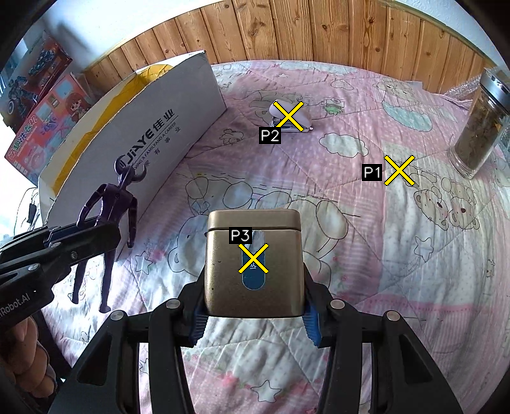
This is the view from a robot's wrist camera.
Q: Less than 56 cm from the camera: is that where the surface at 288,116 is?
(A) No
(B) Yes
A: B
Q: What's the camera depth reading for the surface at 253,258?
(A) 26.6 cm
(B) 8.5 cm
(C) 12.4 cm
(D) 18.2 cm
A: B
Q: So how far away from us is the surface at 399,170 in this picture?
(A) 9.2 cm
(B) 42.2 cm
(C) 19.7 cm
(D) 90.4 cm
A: C
